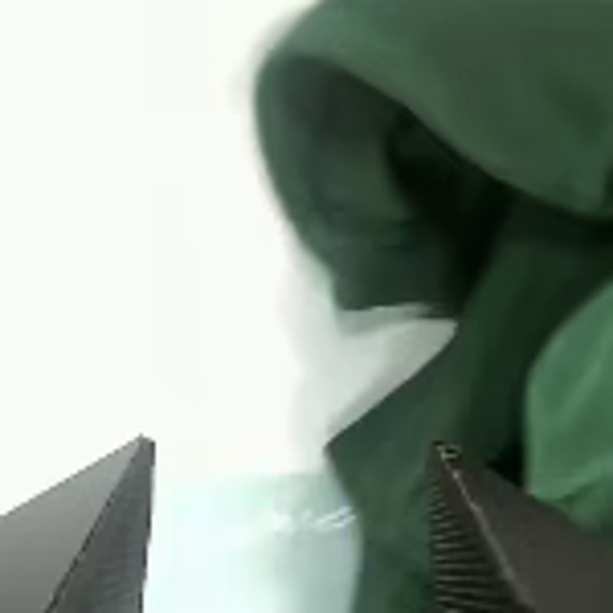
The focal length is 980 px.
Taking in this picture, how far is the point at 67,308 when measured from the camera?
0.893 ft

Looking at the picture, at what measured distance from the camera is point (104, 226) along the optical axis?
0.892 feet

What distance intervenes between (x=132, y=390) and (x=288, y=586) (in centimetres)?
9.6

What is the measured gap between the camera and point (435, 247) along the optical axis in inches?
12.58

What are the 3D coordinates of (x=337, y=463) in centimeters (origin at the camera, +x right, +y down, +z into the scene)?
(1.0, 5.2, 32.4)

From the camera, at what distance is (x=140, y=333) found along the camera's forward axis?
0.934ft

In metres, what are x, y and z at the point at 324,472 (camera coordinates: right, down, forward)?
(0.006, 0.056, 0.330)

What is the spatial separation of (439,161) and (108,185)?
0.351 feet

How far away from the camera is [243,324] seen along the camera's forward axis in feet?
0.987

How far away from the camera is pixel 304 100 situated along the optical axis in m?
0.291

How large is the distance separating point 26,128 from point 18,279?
40mm

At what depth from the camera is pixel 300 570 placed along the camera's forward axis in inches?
13.18

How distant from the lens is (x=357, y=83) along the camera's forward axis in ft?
0.969

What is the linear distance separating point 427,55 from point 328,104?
1.26 inches

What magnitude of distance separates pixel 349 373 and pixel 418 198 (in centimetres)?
6.2

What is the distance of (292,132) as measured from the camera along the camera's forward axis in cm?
29.2

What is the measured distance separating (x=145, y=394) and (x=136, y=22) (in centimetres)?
10.5

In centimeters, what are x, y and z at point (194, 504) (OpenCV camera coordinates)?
(-3.5, 6.2, 30.8)
